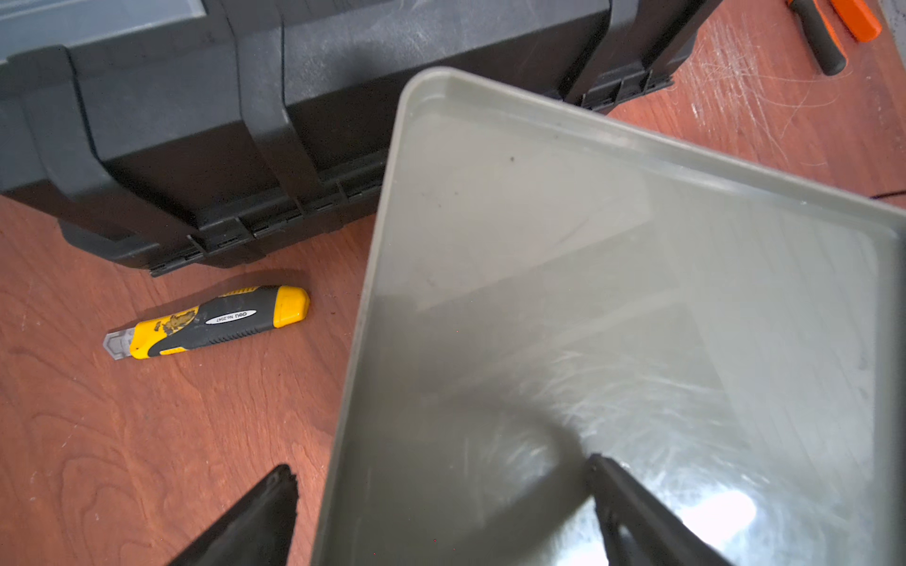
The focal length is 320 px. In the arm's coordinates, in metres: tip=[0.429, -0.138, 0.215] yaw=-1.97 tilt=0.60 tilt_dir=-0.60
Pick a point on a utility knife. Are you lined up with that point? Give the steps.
Utility knife: pixel (205, 323)
Spot straight below the gripper: (445, 468)
Gap right in the picture ≈ -0.172 m
Gap up in the picture ≈ 0.046 m
Picture right, in the arm's axes = (cos(yaw), sin(yaw)) = (cos(-1.97), sin(-1.97)) = (-0.389, -0.921)
Picture up, in the arm's axes = (-sin(yaw), cos(yaw)) = (0.921, -0.389)
Move = gap right × picture right + gap up × picture up = -0.172 × (-0.389, -0.921) + 0.046 × (0.921, -0.389) = (0.109, 0.141) m
Target = tip + move = (0.429, -0.138) + (0.109, 0.141) = (0.538, 0.003) m
Distance to move = √(0.109² + 0.141²) = 0.178 m
Lined up (within 0.02 m)? 0.178 ≥ 0.02, so no
